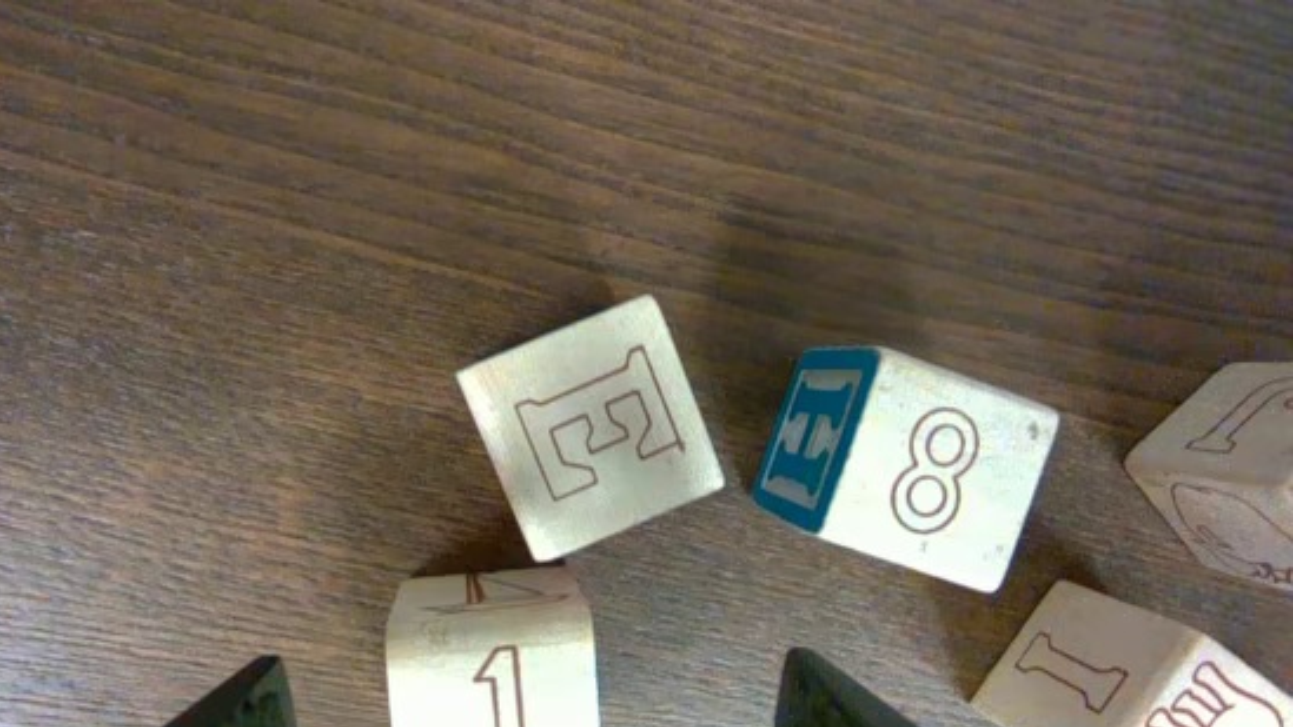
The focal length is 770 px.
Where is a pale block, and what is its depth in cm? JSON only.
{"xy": [488, 634], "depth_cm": 11.1}
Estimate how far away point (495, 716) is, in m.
0.111
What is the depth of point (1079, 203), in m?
0.149
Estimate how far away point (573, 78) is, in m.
0.139
